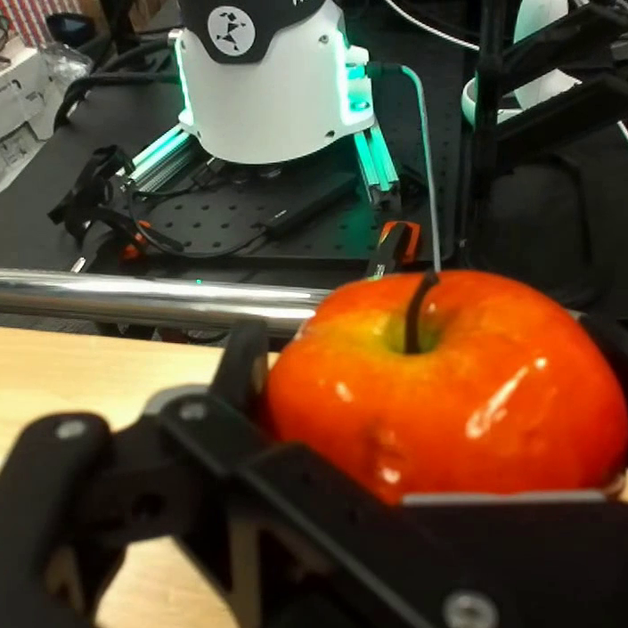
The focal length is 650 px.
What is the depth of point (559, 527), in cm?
9.0
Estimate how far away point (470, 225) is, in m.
0.535
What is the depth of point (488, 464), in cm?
11.7
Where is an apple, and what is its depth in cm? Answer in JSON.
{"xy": [451, 387], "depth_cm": 12.2}
